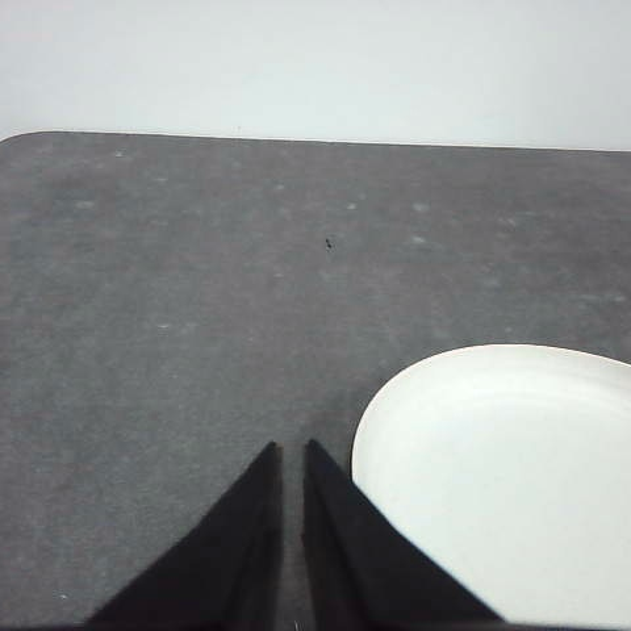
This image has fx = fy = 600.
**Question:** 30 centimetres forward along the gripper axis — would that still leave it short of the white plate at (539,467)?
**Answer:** no

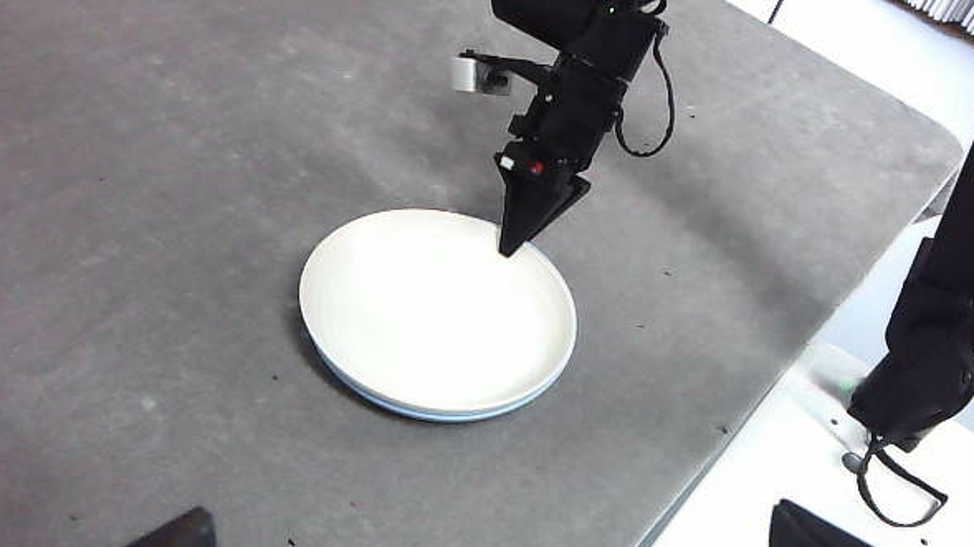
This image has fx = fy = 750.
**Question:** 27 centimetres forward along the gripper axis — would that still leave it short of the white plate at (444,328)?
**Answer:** yes

